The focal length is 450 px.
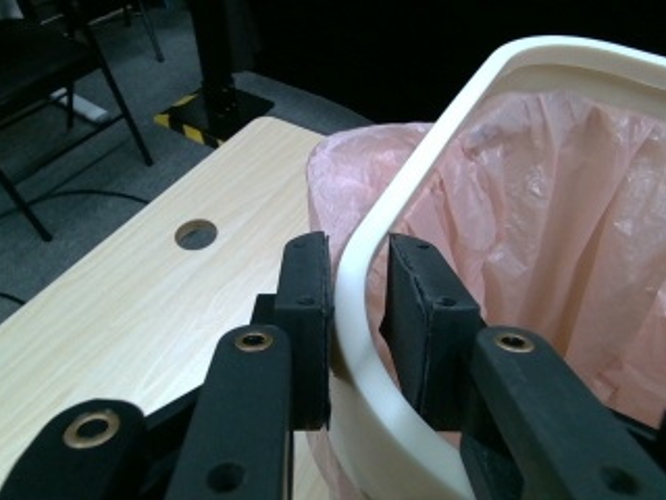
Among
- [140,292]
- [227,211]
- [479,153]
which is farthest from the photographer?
[227,211]

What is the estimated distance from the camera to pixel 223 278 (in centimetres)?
48.9

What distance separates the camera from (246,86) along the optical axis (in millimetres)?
1821

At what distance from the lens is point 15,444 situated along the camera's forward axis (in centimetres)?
36.7

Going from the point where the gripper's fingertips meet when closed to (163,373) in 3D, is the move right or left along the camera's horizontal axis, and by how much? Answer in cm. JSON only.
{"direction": "left", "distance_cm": 16.4}

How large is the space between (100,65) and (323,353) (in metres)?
1.510

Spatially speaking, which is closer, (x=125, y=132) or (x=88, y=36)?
(x=88, y=36)

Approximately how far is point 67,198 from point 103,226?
0.195 metres

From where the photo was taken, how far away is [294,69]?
5.164 ft

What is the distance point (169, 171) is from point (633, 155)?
155.8 centimetres

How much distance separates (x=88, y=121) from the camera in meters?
1.689

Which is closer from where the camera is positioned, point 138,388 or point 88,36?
point 138,388

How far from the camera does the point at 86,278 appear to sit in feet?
1.581

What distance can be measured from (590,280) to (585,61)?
0.295ft

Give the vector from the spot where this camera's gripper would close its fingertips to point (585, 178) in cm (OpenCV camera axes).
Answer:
(9.7, -3.7, 7.3)

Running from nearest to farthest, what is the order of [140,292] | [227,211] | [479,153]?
[479,153], [140,292], [227,211]

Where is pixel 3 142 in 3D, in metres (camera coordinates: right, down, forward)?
(-1.207, -0.392, 1.603)

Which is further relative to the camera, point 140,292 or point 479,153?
point 140,292

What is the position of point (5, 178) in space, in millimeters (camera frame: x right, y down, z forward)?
(-888, -195, 1188)

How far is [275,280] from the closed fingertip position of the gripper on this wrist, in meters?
0.383

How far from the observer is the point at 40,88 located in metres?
1.160

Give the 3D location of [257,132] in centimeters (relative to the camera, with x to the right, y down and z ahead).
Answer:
(-11.3, -17.4, 66.7)

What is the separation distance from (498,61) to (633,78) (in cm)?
5.2

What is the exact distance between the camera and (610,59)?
0.568 ft

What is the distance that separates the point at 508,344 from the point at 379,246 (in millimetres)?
43

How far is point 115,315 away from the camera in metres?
0.452

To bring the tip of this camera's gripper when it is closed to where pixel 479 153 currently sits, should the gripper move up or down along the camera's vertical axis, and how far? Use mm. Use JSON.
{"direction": "up", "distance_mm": 43}
